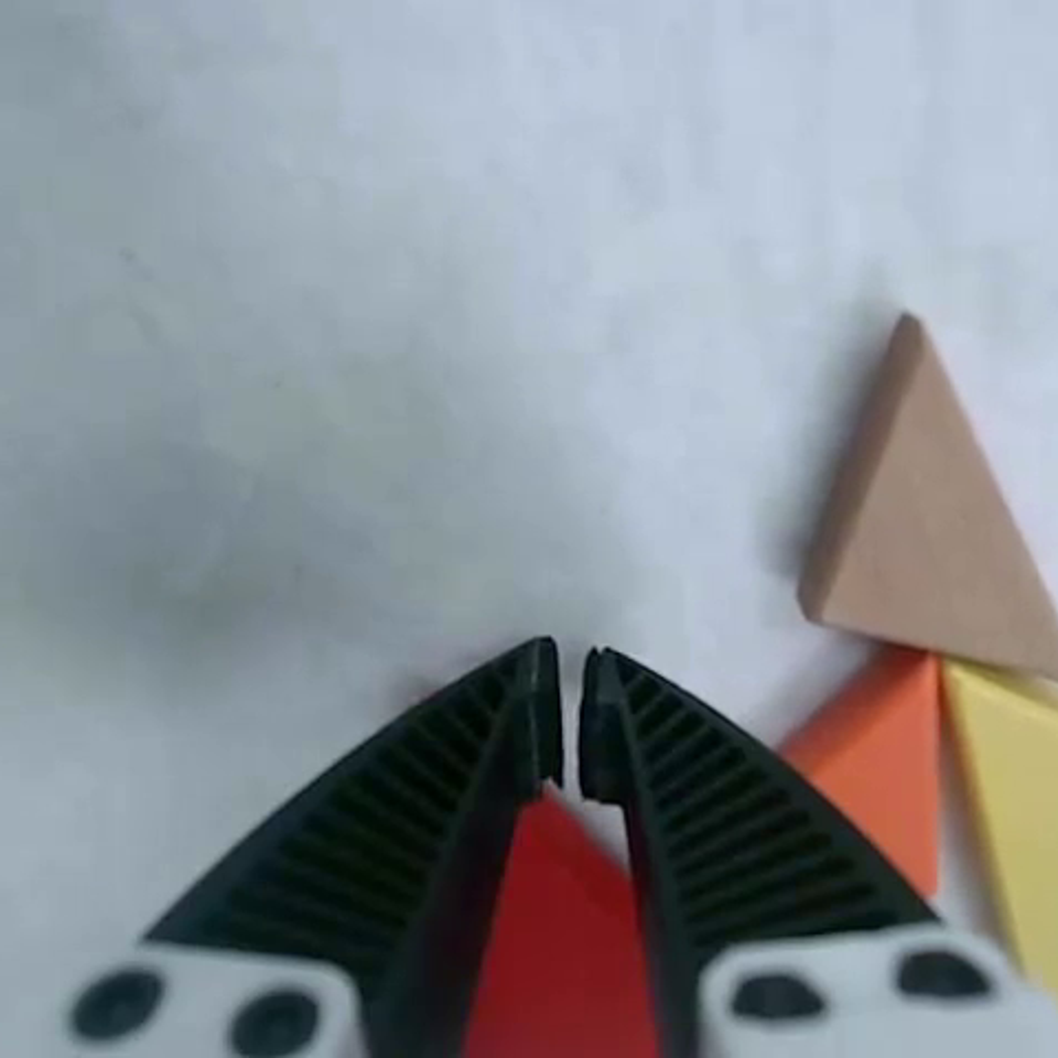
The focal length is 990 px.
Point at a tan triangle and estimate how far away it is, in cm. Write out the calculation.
Pixel: (926, 519)
Opposite edges: (798, 590), (1004, 494)
Apparent span = sqrt((1004 - 798)^2 + (590 - 494)^2) = 227 px
Physical span: about 2.5 cm
Depth = focal length * physical span / apparent span = 990 * 2.5 / 227 = 10.9 cm
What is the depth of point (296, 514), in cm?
11.9
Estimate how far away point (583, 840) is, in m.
0.136
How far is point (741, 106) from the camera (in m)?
0.097
